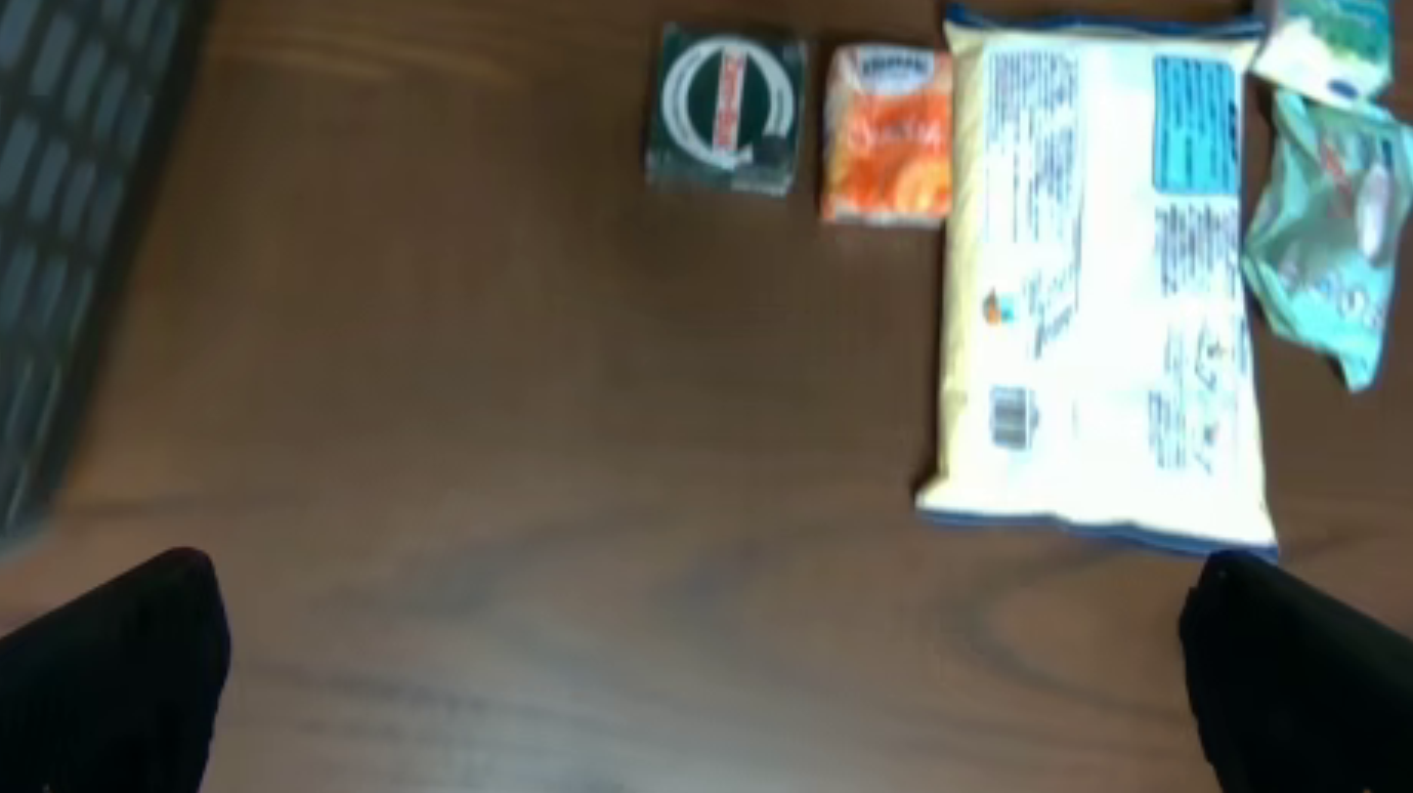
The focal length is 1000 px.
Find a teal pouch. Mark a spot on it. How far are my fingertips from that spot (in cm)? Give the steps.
Where the fingertips would meet: at (685, 610), depth ≈ 9.5 cm
Teal pouch: at (1353, 161), depth ≈ 42.0 cm
Ahead = object depth - fingertip depth = 42.0 - 9.5 = 32.5 cm
Right of the fingertips ≈ 28.0 cm
Down from the fingertips ≈ -7.4 cm
Distance = √(ahead² + right² + down²) = √(32.5² + 28.0² + (-7.4)²) = 43.5 cm
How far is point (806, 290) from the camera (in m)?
0.432
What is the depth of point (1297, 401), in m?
0.433
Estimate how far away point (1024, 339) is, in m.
0.401
